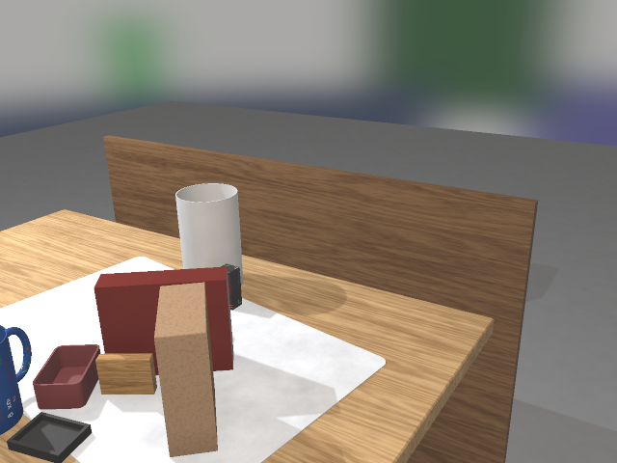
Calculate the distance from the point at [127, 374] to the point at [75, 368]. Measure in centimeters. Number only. 11.3
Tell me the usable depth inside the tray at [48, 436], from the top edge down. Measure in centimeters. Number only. 0.8
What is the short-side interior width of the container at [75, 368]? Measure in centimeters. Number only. 5.6
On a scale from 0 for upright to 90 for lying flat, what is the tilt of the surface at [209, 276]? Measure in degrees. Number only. 89
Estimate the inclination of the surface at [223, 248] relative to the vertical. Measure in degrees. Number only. 0
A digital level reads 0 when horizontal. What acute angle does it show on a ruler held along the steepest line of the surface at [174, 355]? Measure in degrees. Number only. 90
